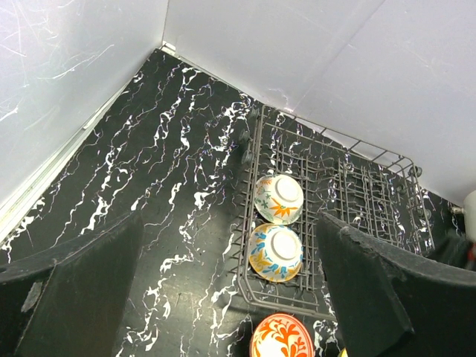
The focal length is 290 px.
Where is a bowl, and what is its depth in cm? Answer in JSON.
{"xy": [275, 251], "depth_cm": 54.2}
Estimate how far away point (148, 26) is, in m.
0.67
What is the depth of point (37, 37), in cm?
38.1
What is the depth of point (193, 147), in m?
0.66
